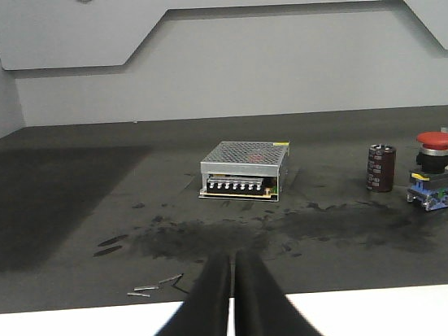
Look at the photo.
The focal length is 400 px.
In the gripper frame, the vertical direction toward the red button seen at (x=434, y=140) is down.
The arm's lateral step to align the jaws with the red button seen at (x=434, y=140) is 20.4 centimetres to the right.
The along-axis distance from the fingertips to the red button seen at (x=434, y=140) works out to 28.5 centimetres.
